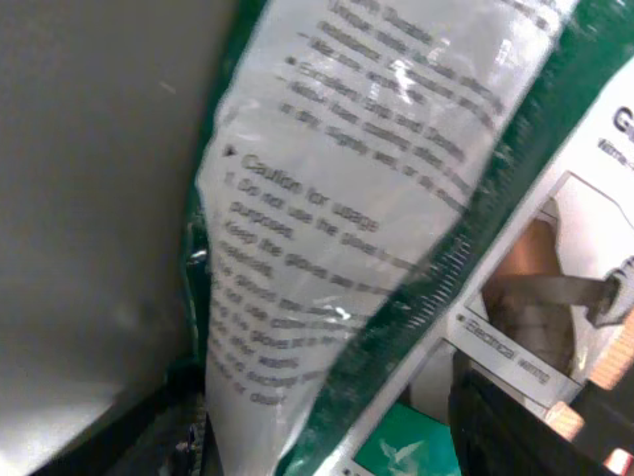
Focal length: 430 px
I'm trying to tell which is farther from the camera, the spot at column 141, row 450 or the spot at column 525, row 277.
1) the spot at column 141, row 450
2) the spot at column 525, row 277
2
At what distance from the camera does the spot at column 415, row 57 appear?
1) 0.050 metres
2) 0.083 metres
2
From this vantage point, how far off is the spot at column 87, row 406?
1) 0.081 metres
2) 0.039 metres
1
the depth at the spot at column 322, row 117?
1) 0.168 metres
2) 0.353 metres
3) 0.080 metres
3
In this picture, how far from the camera is the spot at column 58, row 426?
1) 0.044 metres
2) 0.080 metres
2
How far apart are the spot at column 254, row 277 and the spot at column 87, row 406 in real space, point to point?
1) 0.039 metres
2) 0.058 metres
1
Let me know the depth of the spot at column 254, row 277.
1) 0.009 metres
2) 0.040 metres
3) 0.019 metres
4) 0.083 metres
4
